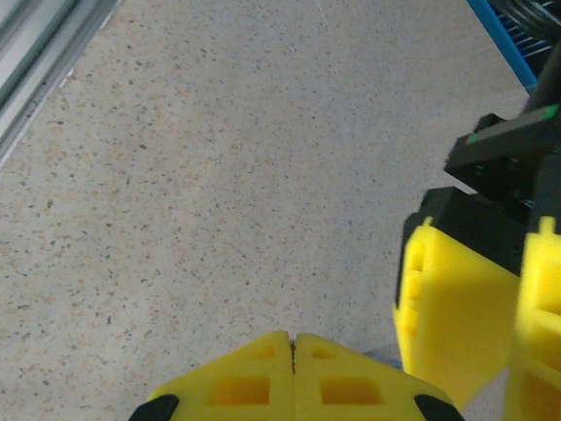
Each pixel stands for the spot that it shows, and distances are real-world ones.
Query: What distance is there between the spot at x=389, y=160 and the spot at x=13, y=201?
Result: 36.9 centimeters
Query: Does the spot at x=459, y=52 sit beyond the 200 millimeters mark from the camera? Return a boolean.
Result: true
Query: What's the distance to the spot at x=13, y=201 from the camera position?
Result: 23.3 centimeters
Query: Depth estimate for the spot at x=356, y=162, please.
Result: 41.8 centimeters
